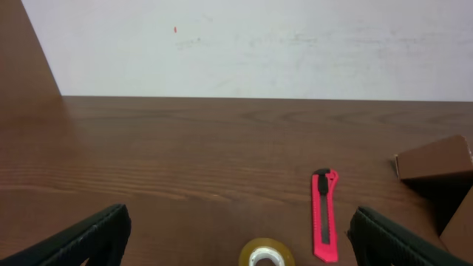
If we only count the gripper's forward direction, how far is the box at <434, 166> from the fingertips? Use centimeters. Return JSON.
Answer: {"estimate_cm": 16.4}
left or right to line up w/ the box? Return JSON.
Answer: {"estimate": "right"}
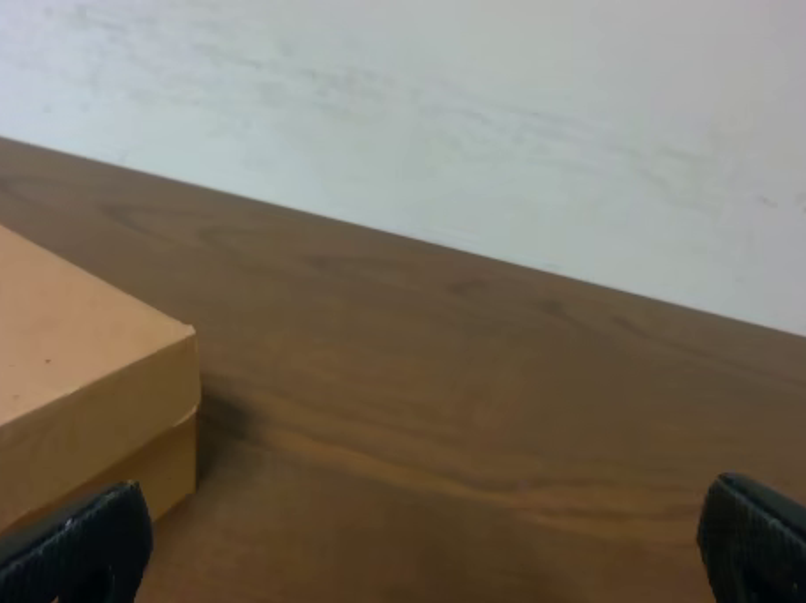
If we only count the gripper's forward direction, how far is the box at <30, 390> from the fingertips? Use centimeters. Return JSON.
Answer: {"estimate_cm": 8.8}
left or right to line up w/ the box at <30, 390>? Return JSON.
Answer: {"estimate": "left"}
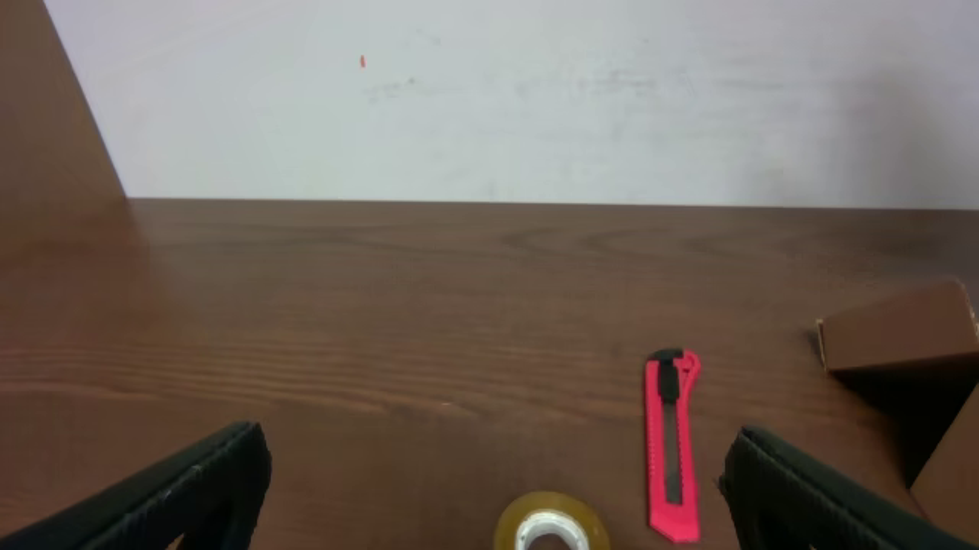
If we only count the gripper's forward direction, how far is the box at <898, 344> from the fingertips? Use centimeters. Return JSON.
Answer: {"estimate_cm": 16.4}
left or right to line up w/ the box? Return JSON.
Answer: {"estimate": "right"}
